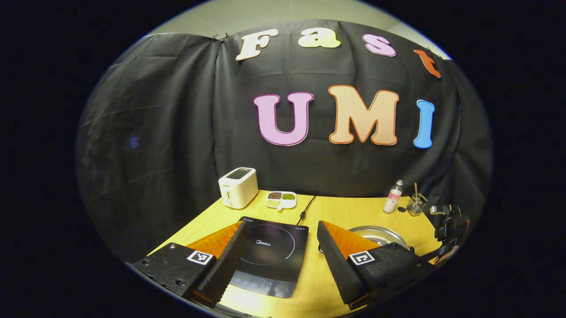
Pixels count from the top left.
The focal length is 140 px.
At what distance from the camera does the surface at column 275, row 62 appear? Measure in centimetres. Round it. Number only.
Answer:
54
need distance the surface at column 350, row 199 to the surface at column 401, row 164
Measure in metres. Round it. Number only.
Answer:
0.36
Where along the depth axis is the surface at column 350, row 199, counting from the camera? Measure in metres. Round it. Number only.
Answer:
0.68
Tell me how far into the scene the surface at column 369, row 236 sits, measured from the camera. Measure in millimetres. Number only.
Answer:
341
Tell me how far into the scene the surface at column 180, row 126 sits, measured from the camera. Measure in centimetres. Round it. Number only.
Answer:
60
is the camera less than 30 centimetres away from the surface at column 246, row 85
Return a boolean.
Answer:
false
